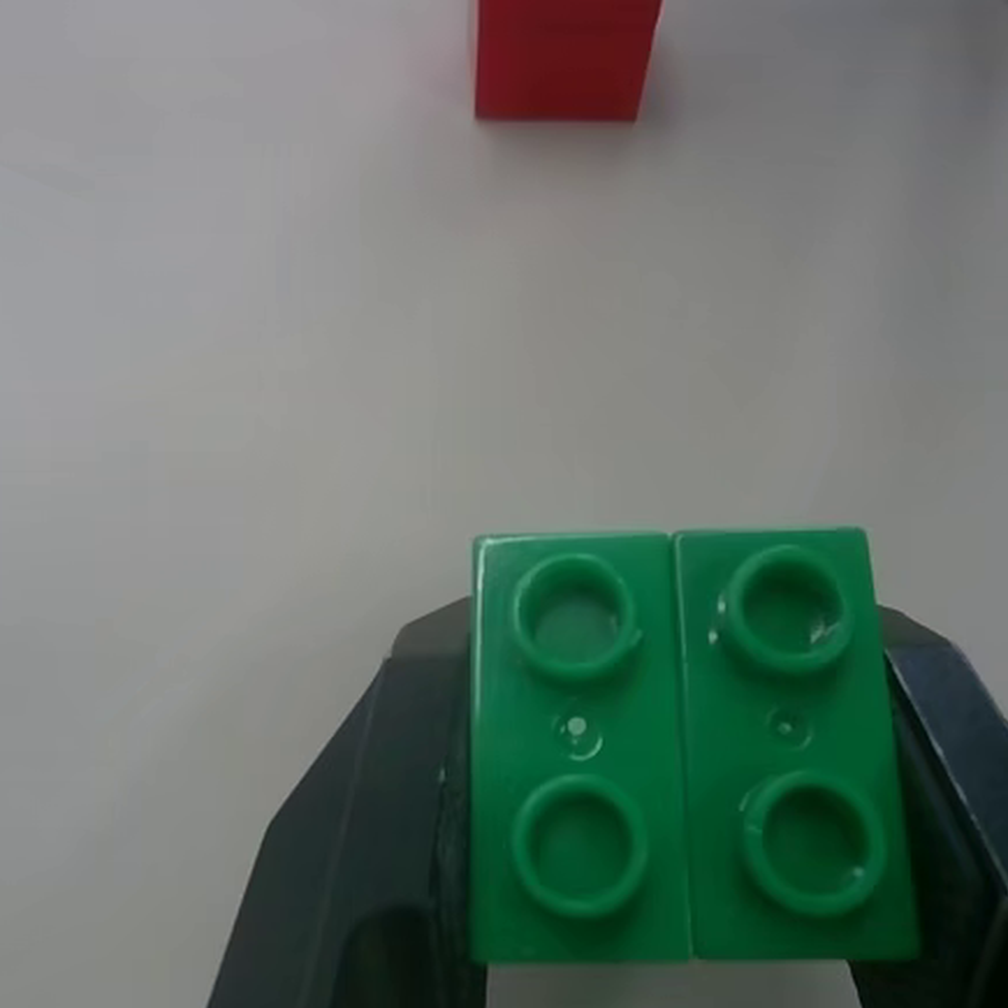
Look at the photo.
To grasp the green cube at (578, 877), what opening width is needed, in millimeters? 17 mm, roughly.
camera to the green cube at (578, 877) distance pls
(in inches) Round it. Roughly 3 in from the viewpoint.
